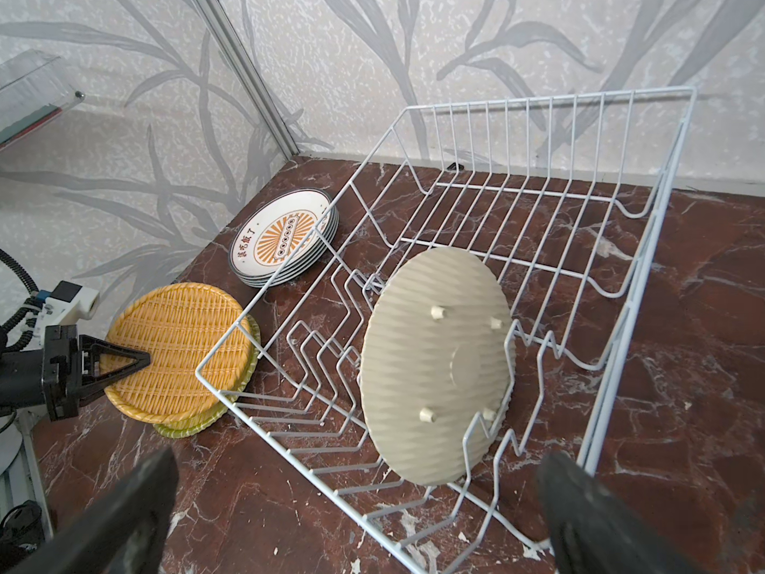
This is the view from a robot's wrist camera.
To bring the tool in line with the pale textured plate at (x=435, y=364), nudge it right.
The approach depth from the fingertips to the pale textured plate at (x=435, y=364) is about 0.151 m.
